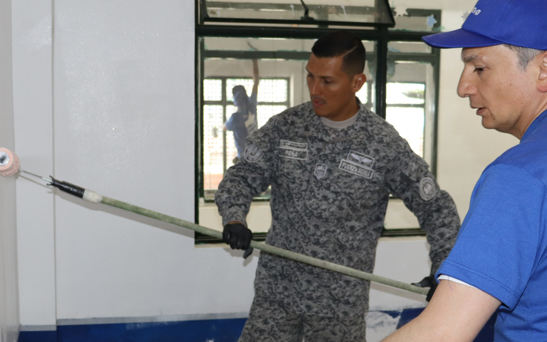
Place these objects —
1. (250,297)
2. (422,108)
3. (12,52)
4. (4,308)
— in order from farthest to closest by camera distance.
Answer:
(422,108) > (250,297) > (12,52) > (4,308)

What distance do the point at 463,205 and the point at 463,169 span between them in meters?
0.24

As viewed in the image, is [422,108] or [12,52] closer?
[12,52]

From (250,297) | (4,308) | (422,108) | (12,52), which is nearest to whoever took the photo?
(4,308)

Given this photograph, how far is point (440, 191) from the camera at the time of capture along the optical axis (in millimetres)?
2326

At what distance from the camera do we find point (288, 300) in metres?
2.27

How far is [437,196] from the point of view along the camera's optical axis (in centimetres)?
227

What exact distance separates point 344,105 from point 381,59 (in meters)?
0.81

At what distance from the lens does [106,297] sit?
8.67ft

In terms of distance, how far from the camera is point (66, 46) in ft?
8.33

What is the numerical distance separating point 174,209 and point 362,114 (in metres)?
0.93

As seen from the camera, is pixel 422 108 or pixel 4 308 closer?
pixel 4 308

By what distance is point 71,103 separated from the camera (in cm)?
256

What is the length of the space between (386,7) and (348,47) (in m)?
0.77

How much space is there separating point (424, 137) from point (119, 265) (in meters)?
1.82

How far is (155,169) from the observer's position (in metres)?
2.67

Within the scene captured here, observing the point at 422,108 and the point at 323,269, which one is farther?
the point at 422,108

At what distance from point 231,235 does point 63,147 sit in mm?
911

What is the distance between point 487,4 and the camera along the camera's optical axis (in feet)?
3.75

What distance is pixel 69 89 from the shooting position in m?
2.56

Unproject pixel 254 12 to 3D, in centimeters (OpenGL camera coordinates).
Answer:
(-9, 73, -285)

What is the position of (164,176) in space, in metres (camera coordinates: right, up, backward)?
(-0.48, -0.02, -2.68)

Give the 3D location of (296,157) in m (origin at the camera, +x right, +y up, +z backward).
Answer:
(0.08, 0.05, -2.31)
